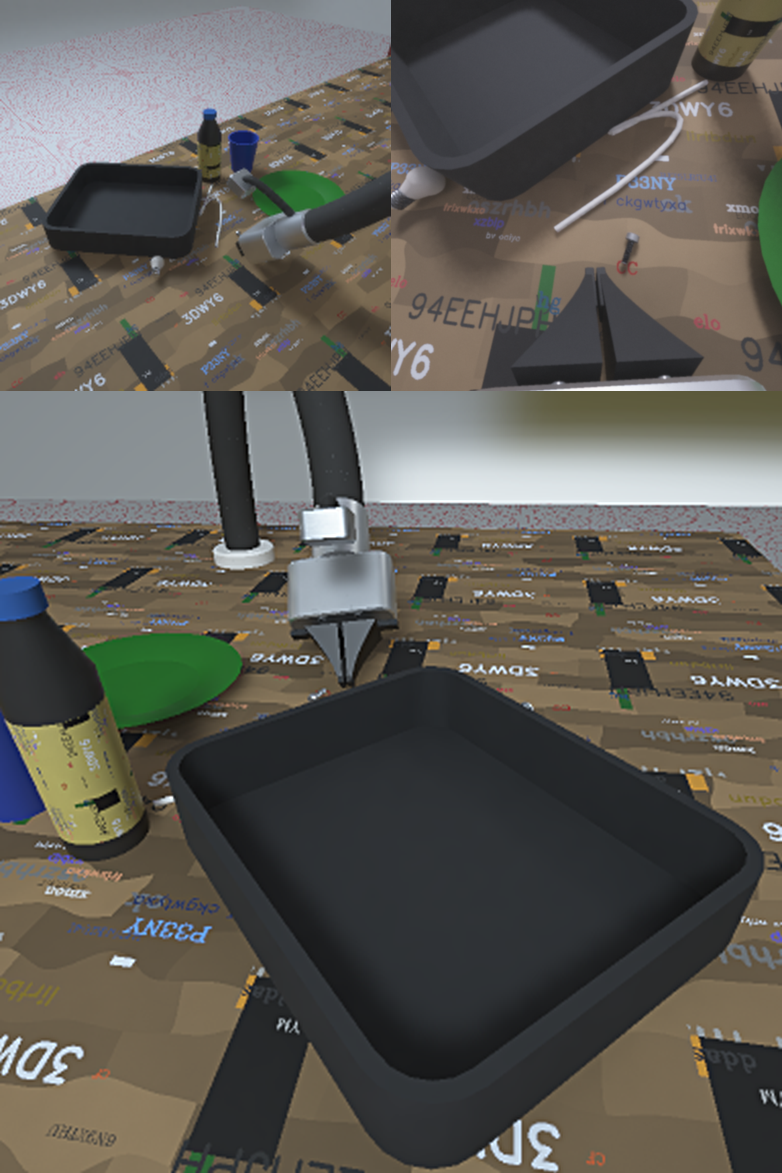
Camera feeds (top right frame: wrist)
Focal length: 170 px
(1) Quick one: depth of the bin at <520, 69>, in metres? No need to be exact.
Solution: ~0.20 m
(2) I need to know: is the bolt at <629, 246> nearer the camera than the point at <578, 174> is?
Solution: yes
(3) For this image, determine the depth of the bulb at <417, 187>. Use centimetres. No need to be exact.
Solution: ~13 cm
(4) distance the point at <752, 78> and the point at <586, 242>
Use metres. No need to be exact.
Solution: ~0.23 m
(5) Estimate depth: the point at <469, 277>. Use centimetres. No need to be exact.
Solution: ~13 cm
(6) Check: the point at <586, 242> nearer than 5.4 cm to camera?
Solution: no
